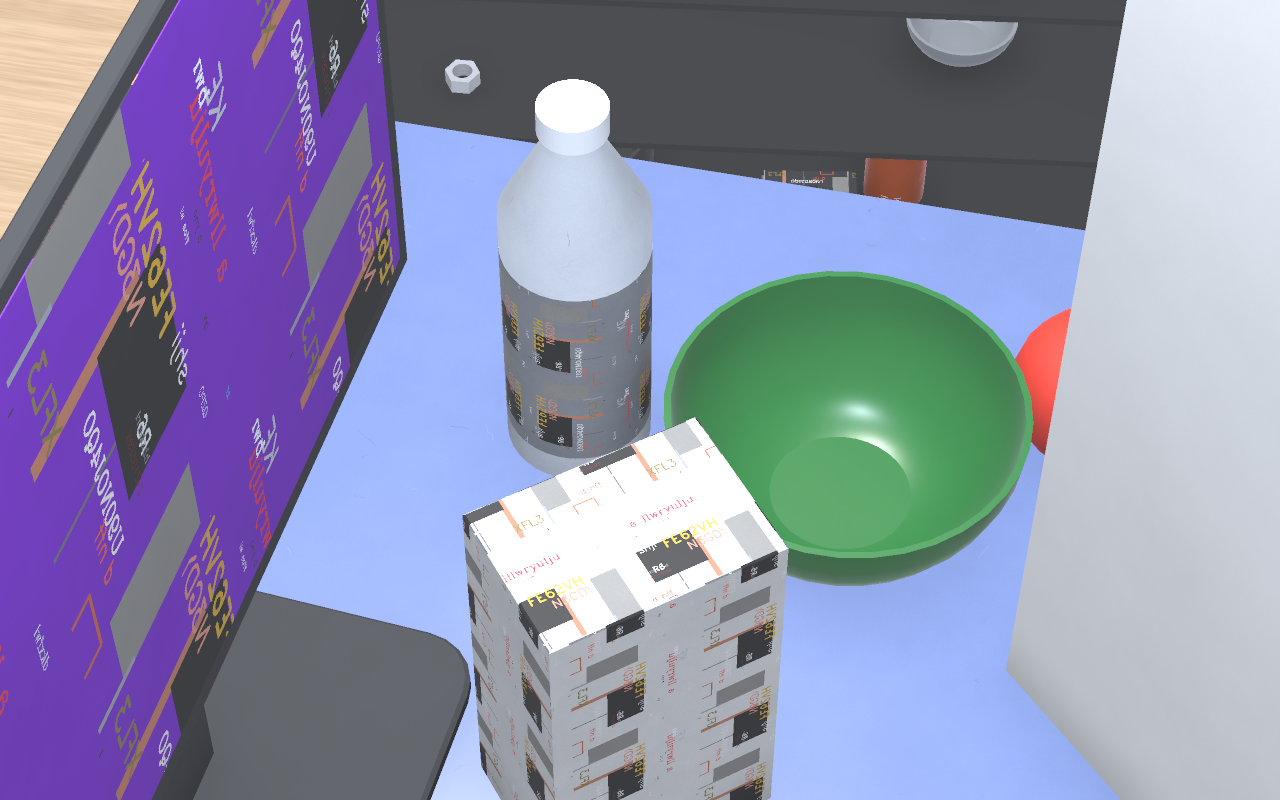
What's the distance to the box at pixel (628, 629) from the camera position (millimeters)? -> 1031mm.
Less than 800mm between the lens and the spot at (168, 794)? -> No.
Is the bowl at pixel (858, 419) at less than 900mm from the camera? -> No.
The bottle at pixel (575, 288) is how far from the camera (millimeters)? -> 1185mm.
